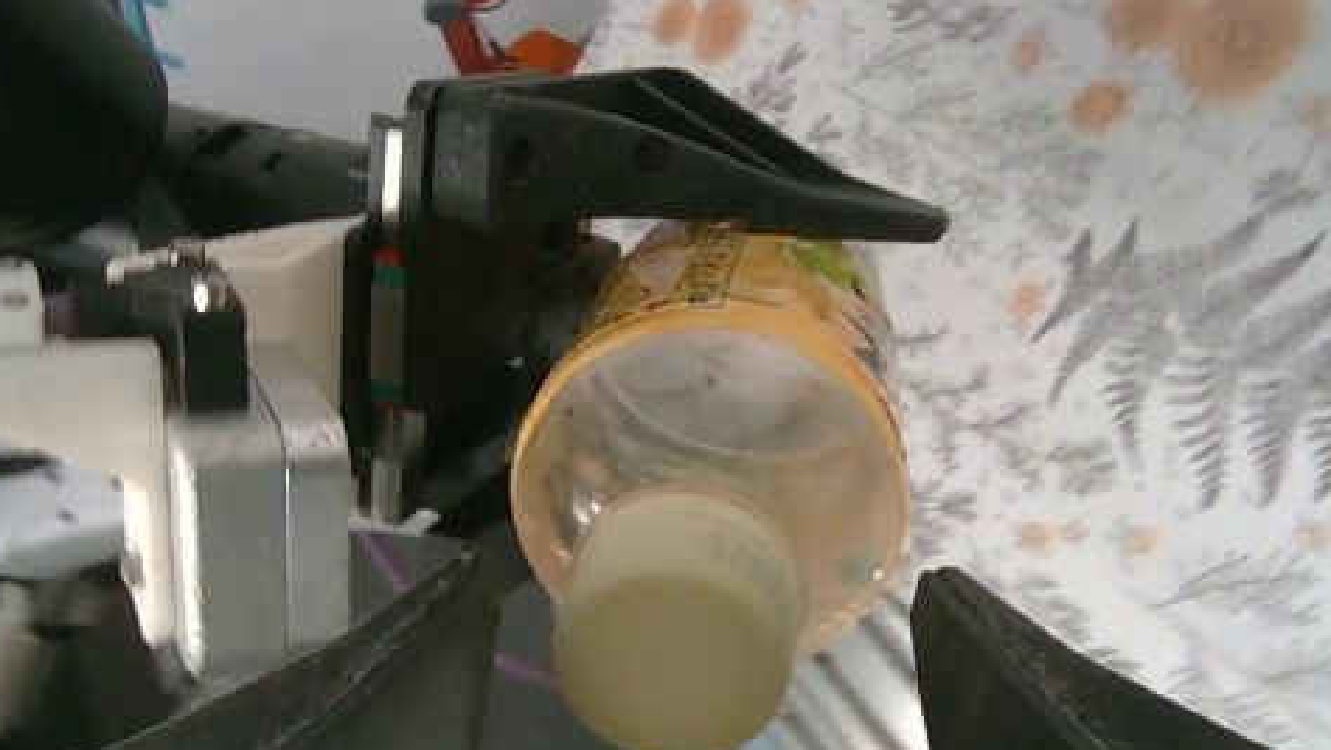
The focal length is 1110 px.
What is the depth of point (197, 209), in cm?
23.2
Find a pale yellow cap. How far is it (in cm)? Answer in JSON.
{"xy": [680, 622], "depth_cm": 13.7}
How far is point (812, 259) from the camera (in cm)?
20.5
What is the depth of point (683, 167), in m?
0.202
